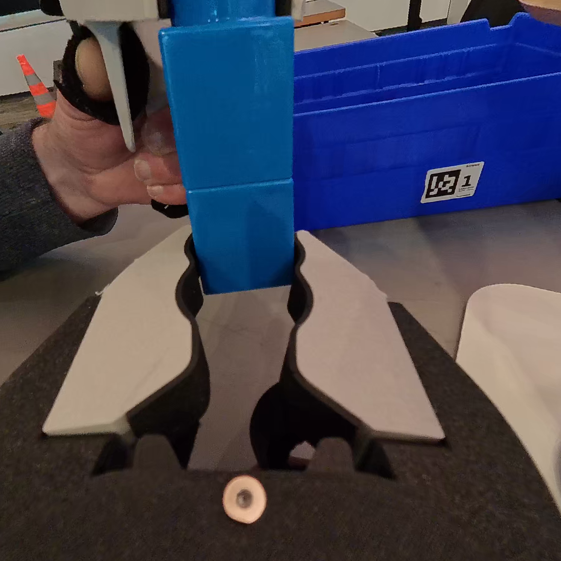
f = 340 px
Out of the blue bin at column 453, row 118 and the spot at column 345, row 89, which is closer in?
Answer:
the blue bin at column 453, row 118
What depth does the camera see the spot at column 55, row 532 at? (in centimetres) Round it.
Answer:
around 4 centimetres
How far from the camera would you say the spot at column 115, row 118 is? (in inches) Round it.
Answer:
around 5 inches
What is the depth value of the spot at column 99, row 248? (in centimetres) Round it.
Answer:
around 31 centimetres
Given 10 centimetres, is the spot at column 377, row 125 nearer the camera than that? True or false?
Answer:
false
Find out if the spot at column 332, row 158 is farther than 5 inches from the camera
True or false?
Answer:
true
